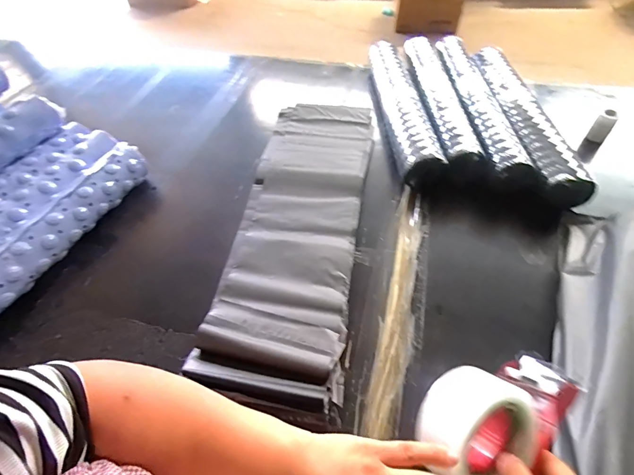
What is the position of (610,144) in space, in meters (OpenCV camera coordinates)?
(0.780, -0.247, 0.958)

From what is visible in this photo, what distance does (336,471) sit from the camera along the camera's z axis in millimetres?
298

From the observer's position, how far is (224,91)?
1.117 metres

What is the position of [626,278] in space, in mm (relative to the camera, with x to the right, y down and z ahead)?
(480, 64, 559)

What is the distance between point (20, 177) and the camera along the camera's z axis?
783mm

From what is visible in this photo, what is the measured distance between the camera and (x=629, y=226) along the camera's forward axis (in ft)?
2.084

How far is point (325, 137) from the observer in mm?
895

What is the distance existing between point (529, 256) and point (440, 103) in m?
0.440

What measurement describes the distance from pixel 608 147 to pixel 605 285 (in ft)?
1.915

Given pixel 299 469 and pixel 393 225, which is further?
pixel 393 225

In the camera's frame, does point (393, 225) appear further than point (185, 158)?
No

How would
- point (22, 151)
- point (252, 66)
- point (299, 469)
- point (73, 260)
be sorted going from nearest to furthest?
point (299, 469)
point (73, 260)
point (22, 151)
point (252, 66)

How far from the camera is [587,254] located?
0.638 meters

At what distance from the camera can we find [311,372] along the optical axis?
0.495 meters

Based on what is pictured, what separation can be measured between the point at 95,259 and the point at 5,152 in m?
0.309

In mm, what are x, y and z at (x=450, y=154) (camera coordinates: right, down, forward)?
(282, -175, 757)

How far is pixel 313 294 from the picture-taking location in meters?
0.605

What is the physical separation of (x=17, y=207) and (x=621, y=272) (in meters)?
1.087

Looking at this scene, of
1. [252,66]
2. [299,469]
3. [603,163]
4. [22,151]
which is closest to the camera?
[299,469]

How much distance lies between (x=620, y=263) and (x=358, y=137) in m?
0.568

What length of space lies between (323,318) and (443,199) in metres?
0.413

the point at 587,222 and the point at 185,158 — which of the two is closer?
the point at 587,222

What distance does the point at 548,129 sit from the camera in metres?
0.796
